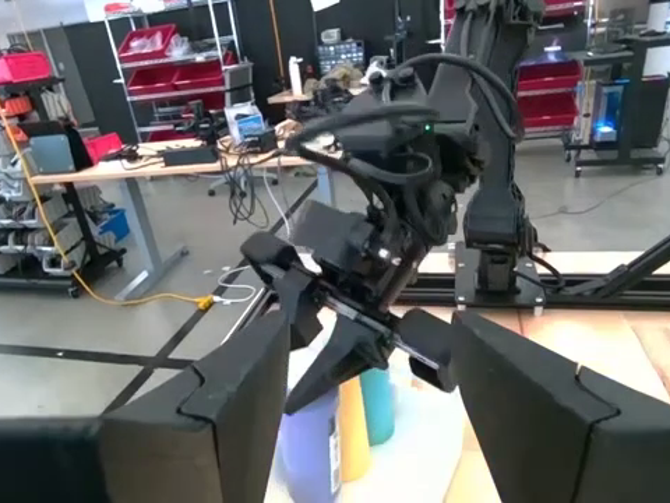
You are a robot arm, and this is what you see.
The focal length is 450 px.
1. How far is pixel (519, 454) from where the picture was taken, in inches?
3.0
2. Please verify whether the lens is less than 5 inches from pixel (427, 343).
No
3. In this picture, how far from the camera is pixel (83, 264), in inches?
110.1
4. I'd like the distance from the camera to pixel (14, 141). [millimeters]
2250
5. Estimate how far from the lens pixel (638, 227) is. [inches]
106.7
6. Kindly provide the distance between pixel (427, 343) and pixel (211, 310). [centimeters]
231.8
